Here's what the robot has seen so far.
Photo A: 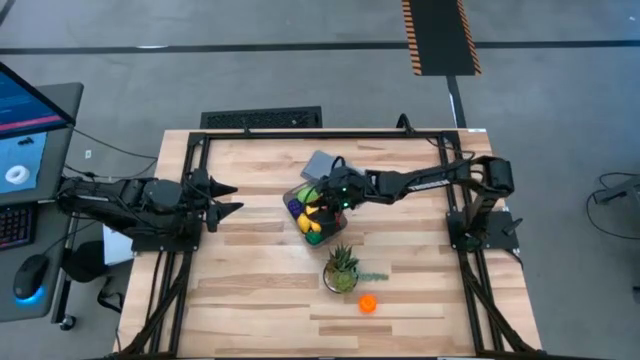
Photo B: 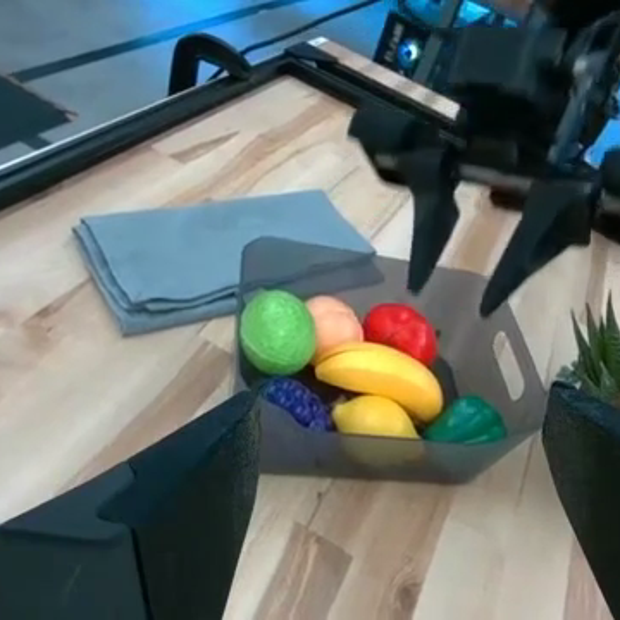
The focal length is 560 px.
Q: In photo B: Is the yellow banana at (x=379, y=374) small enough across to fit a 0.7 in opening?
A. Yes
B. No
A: B.
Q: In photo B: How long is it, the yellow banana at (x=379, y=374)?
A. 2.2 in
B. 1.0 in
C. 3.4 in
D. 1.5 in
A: C.
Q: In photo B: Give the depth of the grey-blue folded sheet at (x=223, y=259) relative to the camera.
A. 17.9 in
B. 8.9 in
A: A.
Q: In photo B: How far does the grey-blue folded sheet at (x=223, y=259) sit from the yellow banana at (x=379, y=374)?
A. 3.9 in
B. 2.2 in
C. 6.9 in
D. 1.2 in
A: C.
